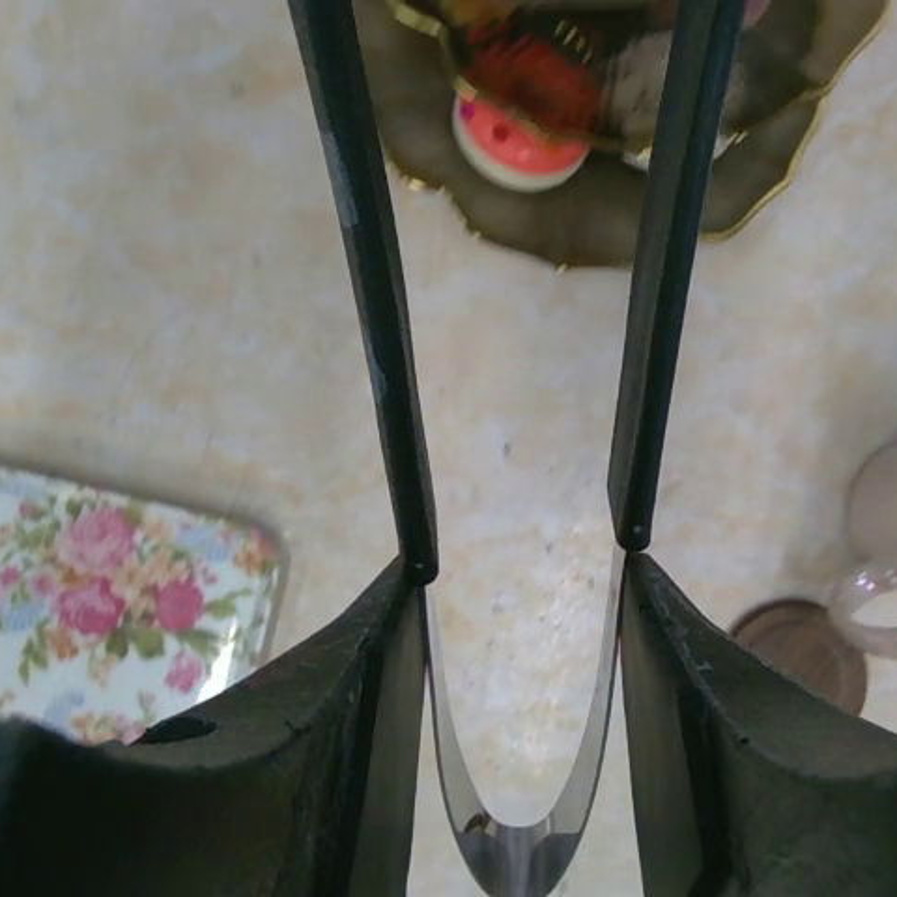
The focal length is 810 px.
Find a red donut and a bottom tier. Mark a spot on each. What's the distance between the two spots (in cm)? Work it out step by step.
Red donut: at (520, 133), depth ≈ 37.9 cm
Bottom tier: at (578, 208), depth ≈ 40.3 cm
Difference across the image ≈ 4.0 cm
Depth difference = 40.3 - 37.9 = 2.4 cm
Distance = √(difference across the image² + depth difference²) = √(4.0² + 2.4²) = 4.7 cm
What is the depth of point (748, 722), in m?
0.075
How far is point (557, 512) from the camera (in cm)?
42.7
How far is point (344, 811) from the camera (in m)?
0.072
